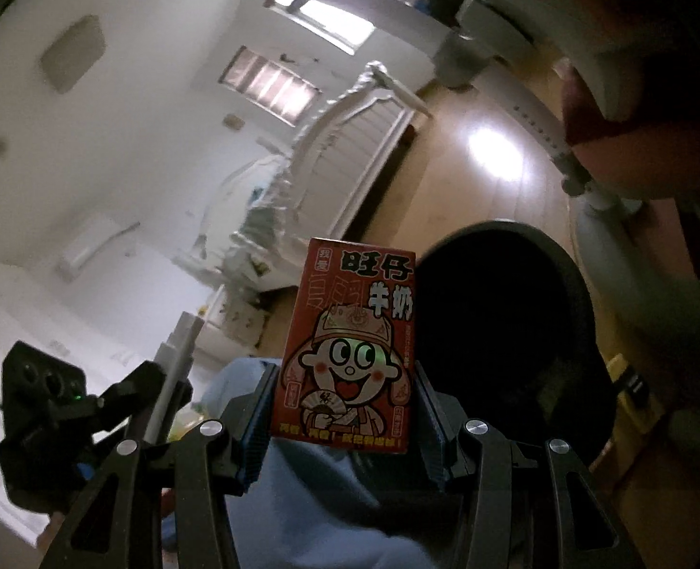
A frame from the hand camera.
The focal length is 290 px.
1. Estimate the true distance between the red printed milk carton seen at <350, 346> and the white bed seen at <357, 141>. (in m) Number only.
2.02
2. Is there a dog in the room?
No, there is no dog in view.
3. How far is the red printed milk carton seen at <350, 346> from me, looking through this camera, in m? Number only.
0.11
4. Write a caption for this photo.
A gripper holds up a small printed drink carton in a tilted view of a bedroom.
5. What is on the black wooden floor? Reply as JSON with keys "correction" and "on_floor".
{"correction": "The floor is brown, not black.", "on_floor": "a white bed, among other things"}
